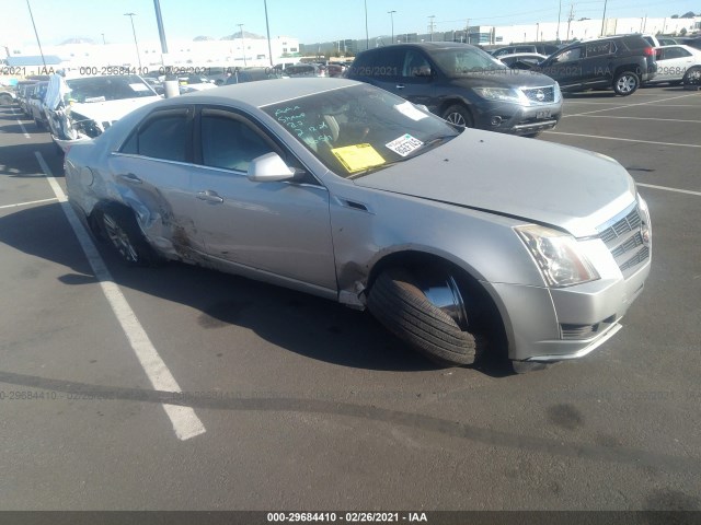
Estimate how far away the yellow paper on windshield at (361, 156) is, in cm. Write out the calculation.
Opposite edges: (331, 150), (385, 161)
True span ≈ 36.2 cm
Apparent span = √((385 - 331)² + (161 - 150)²) = 55 px
Focal length ≈ 530 px
Depth = focal length · true span / apparent span = 530 · 36.2 / 55 = 348.8 cm
